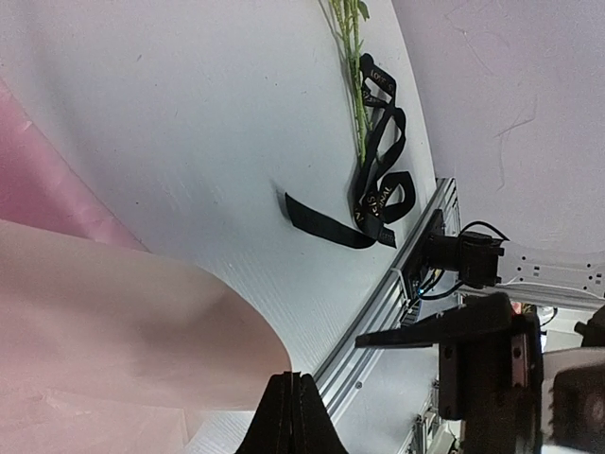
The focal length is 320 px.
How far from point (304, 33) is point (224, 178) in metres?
0.191

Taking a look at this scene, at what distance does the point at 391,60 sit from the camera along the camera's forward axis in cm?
46.4

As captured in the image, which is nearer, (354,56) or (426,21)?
(354,56)

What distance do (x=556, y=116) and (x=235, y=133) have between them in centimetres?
56.0

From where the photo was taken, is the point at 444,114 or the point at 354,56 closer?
the point at 354,56

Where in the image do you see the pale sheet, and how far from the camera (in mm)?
(114, 313), 189 mm

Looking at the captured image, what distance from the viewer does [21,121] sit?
0.448ft

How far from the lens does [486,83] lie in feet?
1.577

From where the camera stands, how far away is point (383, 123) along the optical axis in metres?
0.419

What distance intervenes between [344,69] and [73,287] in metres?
0.365

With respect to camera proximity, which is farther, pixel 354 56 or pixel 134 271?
pixel 354 56

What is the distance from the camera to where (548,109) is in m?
0.429

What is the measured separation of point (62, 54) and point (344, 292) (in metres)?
0.379

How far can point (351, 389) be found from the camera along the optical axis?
0.404 meters

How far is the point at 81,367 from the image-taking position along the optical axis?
0.555ft

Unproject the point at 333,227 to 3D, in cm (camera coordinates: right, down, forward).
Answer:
(4.4, 0.7, 36.2)

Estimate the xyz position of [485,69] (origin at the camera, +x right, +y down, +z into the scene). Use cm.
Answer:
(34.4, -27.3, 46.6)

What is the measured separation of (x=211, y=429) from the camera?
0.253 metres
